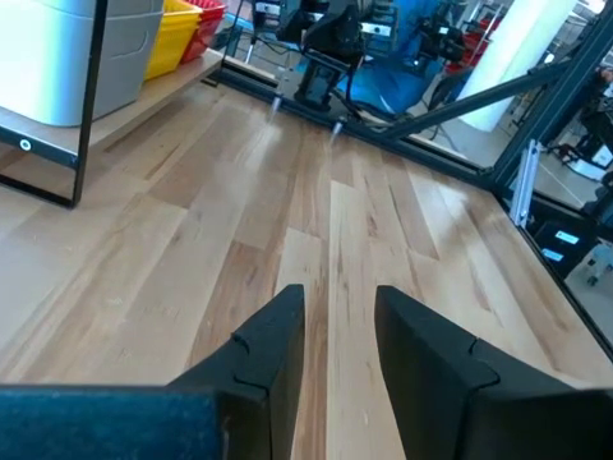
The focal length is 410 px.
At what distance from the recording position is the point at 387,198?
0.544 metres

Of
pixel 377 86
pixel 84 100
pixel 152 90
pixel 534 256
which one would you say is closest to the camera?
pixel 84 100

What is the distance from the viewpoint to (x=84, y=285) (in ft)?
0.832

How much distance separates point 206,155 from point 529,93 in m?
0.569

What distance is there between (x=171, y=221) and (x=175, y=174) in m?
0.077

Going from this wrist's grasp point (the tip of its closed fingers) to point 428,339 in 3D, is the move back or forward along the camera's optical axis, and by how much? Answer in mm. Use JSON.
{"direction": "back", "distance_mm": 36}

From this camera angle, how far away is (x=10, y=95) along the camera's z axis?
0.937 ft

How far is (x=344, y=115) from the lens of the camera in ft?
2.258

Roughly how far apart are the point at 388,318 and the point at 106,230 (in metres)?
0.266

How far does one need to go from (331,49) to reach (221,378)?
55.6 centimetres

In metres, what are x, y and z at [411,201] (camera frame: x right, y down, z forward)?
(0.145, -0.039, 0.567)

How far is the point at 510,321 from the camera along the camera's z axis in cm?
41.1

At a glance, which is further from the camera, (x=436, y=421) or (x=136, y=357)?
(x=136, y=357)

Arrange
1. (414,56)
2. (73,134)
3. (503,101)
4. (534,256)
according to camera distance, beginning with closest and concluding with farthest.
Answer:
(73,134) → (414,56) → (534,256) → (503,101)

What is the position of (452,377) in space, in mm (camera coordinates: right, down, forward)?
(23, 23, 64)

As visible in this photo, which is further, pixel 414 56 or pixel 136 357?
pixel 414 56

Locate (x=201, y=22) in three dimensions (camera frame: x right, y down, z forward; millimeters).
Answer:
(-122, -240, 479)

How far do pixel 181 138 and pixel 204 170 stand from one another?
66 millimetres

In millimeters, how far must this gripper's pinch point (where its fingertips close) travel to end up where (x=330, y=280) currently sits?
245

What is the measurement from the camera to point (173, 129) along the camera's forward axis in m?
0.471

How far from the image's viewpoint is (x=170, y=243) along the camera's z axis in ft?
1.034

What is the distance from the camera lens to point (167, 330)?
251 mm

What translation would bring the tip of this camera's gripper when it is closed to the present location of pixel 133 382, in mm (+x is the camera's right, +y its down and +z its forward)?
(-102, 60, 107)

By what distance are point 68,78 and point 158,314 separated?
16.8 cm

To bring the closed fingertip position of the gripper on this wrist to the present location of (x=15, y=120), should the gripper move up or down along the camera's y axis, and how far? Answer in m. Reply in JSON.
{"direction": "up", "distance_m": 0.096}

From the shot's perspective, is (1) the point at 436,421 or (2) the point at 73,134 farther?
(2) the point at 73,134

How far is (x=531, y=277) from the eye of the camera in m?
0.518
